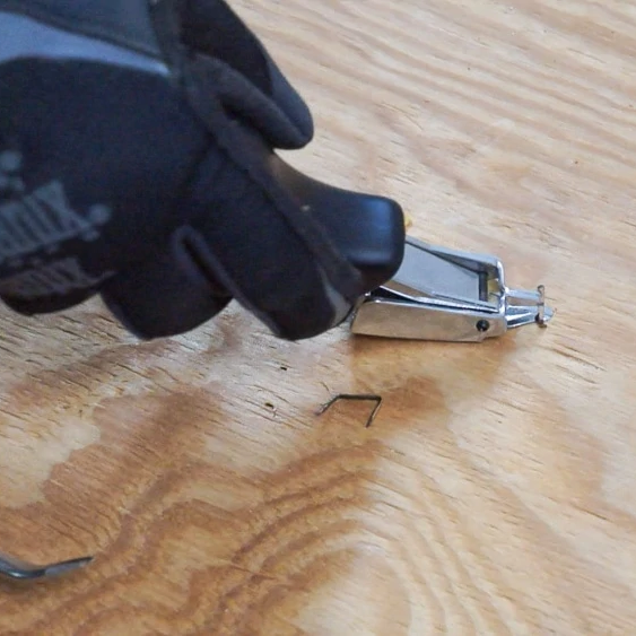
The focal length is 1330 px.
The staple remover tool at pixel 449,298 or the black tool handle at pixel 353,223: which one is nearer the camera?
The black tool handle is closest.
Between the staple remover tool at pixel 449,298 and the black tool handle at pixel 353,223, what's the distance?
~6.2 cm
